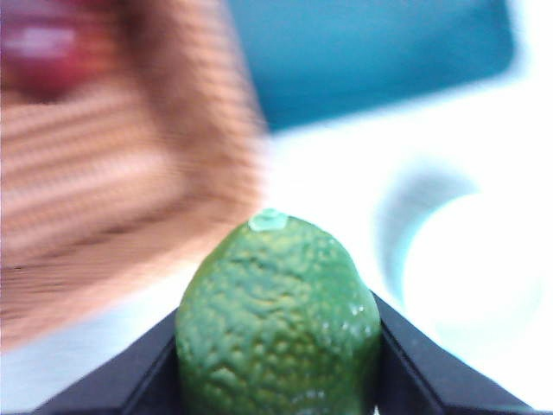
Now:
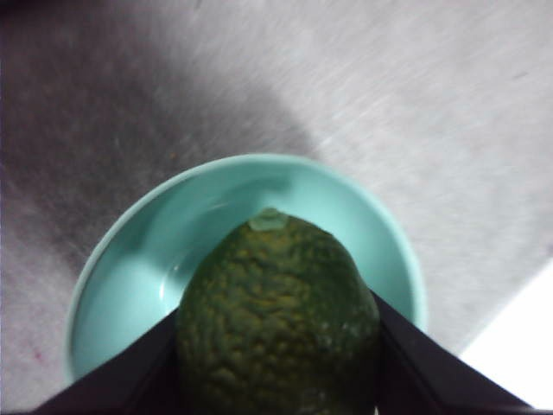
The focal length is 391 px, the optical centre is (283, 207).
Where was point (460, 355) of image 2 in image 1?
[547, 376]
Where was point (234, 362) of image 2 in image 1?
moved
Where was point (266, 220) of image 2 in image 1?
moved
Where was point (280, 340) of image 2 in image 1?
moved
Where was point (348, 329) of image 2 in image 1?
on the gripper
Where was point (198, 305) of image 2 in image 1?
on the gripper
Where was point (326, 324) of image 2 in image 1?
moved
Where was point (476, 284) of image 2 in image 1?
out of view
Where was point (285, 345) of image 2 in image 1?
moved
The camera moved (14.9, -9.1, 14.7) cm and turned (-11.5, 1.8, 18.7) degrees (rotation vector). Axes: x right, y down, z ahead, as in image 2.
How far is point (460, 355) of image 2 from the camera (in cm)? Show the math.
Same point in image 1: (547, 376)
Lens distortion: small
Without the rotation = (547, 376) rotated by (11.5, -1.8, -18.7) degrees = (545, 204)
Shift in y = 204 - 355 = -151 px
Pixels from centre = 204 - 207 = -3 px
Depth = (focal length · move down - pixels from centre · move ahead) / shift = (391 · (-9.1) - (-3) · 14.7) / (-151) = (-3558.1 - (-44.1)) / (-151) = -3514 / (-151) = 23.3 cm
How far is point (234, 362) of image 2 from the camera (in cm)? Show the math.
Same point in image 1: it moved, so can't triangulate
Depth by eye ≈ 7.3 cm
